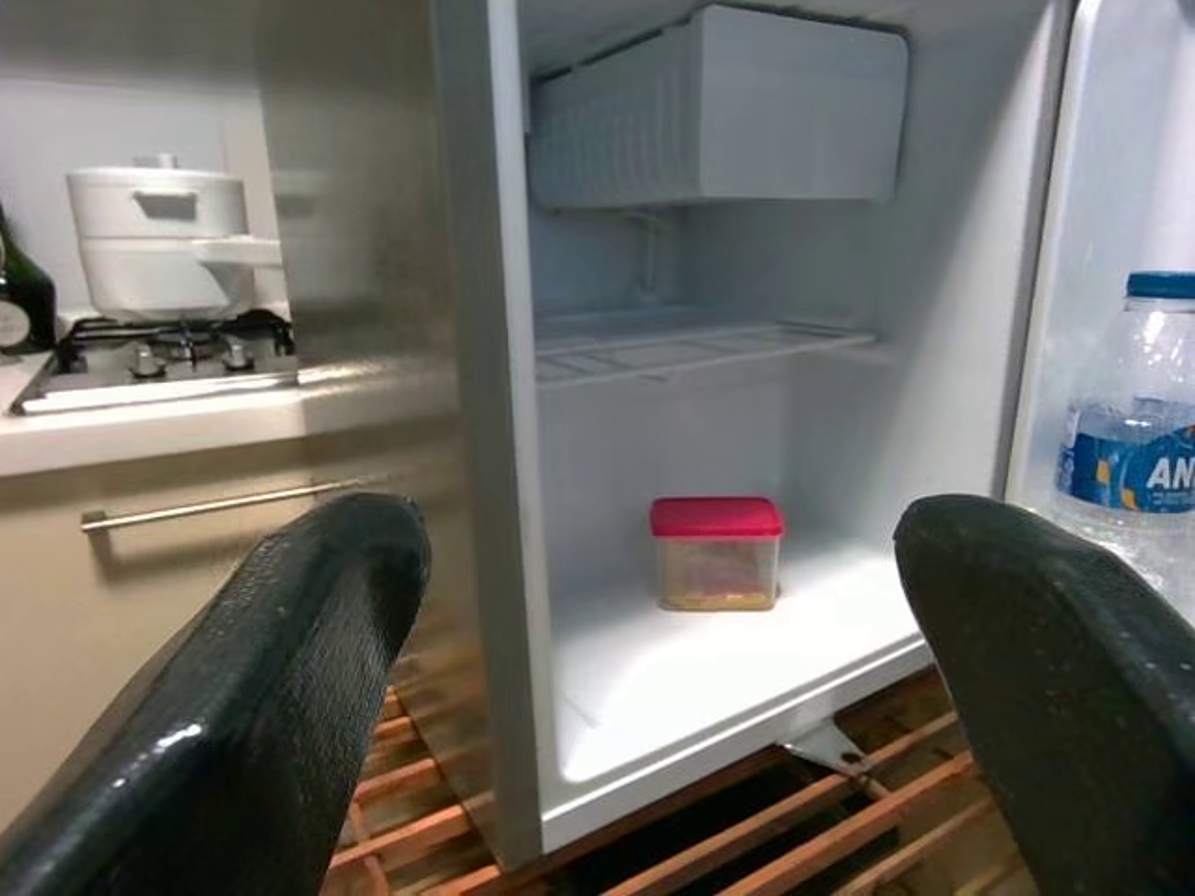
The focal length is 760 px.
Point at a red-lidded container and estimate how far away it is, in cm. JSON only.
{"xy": [719, 542], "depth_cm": 52.5}
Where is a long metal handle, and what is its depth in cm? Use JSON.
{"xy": [98, 521], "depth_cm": 63.3}
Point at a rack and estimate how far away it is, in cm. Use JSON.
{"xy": [665, 340], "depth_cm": 57.6}
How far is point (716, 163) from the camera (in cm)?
45.8
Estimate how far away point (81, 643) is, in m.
0.651
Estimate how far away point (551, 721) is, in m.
0.372
